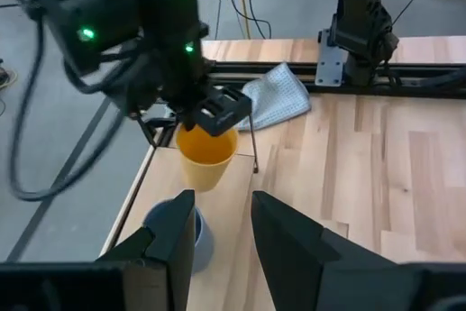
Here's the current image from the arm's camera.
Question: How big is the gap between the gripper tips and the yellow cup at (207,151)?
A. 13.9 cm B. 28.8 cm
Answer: B

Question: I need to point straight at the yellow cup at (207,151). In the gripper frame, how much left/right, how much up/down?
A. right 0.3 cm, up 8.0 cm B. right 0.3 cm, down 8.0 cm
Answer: B

